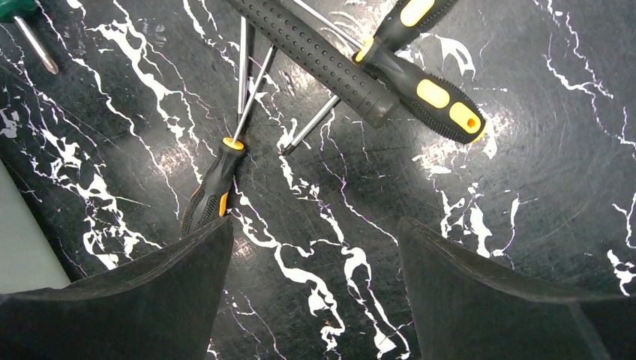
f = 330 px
Is the arm lined up on the long black ribbed handle near <318, 56>, give or take 1.7 cm?
1) Yes 2) No
2
Where's the small screwdriver near <210, 188> relative to the claw, left or right?
1) right 2) left
2
How far forward, along the gripper's axis, is the small screwdriver near <210, 188> from the tips of the jaws?
1) 5.8 cm 2) 14.4 cm 3) 3.7 cm 4) 9.1 cm
1
By how much should the gripper move forward to bring its tips level with the long black ribbed handle near <318, 56>?
1) 4.1 cm 2) 16.0 cm 3) 2.1 cm 4) 8.1 cm
4
Left/right offset of the thicker yellow-spotted handle near <428, 93> with respect to the end effector?
1) right by 6.1 cm 2) left by 6.1 cm
1
